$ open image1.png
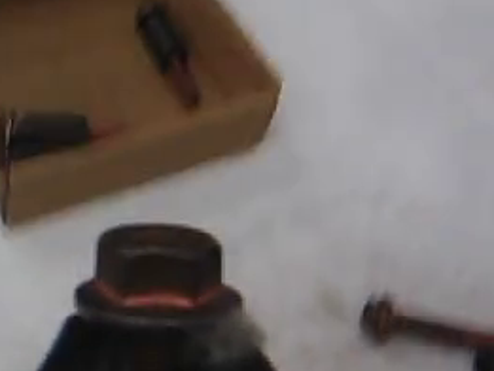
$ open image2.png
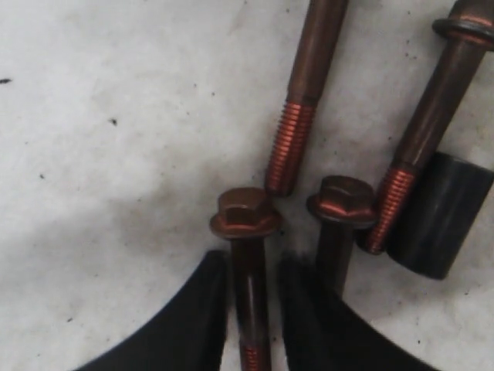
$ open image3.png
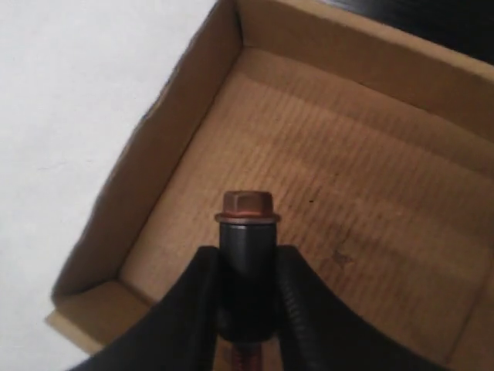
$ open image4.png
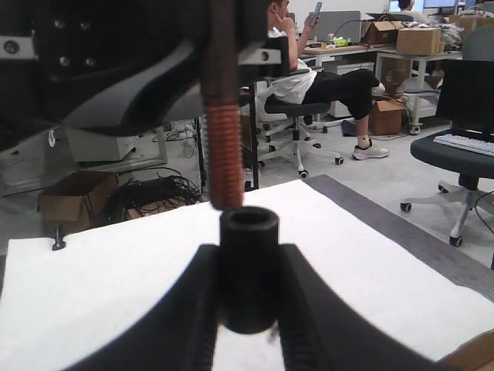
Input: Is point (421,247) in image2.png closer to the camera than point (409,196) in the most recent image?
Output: Yes.
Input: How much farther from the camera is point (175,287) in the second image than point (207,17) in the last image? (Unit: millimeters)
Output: 27 mm.
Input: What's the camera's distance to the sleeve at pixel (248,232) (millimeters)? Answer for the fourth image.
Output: ~102 mm.
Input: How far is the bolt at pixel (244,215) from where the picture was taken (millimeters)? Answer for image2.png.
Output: ~101 mm.
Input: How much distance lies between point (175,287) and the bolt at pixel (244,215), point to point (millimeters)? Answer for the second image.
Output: ~38 mm.
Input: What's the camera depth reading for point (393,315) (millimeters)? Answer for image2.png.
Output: ~128 mm.
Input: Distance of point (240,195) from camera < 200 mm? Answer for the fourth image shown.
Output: Yes.
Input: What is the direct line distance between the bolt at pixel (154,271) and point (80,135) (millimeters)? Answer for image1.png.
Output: ~368 mm.
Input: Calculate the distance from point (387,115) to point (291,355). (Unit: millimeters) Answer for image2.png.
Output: ~72 mm.
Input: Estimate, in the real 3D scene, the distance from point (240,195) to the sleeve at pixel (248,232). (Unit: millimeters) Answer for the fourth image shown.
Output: ~14 mm.
